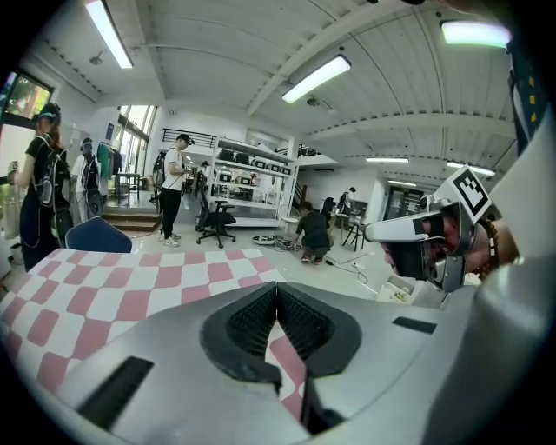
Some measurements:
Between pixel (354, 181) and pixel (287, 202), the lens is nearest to pixel (287, 202).
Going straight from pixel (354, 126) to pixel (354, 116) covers 26 centimeters.
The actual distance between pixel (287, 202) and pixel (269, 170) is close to 111 centimeters.
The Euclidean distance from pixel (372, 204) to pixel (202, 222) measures 606 centimeters.
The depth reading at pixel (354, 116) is 211 centimeters.
